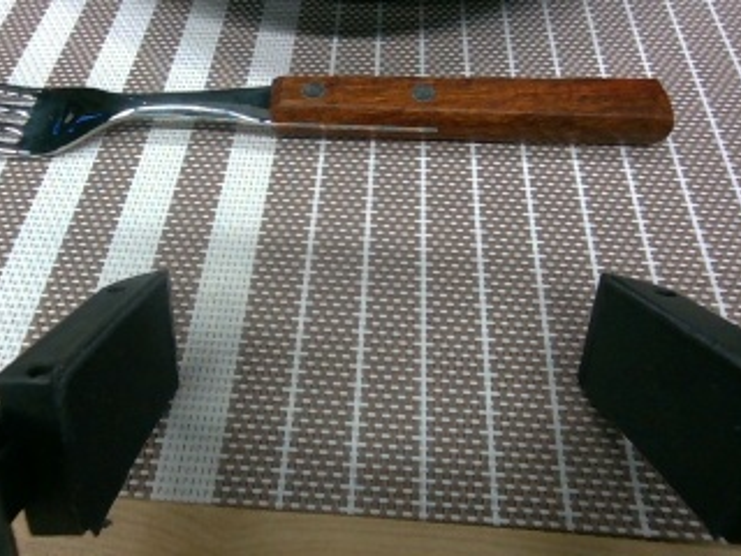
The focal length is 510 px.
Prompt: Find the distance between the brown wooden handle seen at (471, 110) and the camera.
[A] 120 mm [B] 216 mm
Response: A

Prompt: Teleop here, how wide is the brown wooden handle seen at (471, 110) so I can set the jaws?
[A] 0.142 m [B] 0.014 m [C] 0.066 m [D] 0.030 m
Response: B

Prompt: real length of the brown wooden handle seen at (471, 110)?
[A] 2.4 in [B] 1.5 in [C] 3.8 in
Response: C

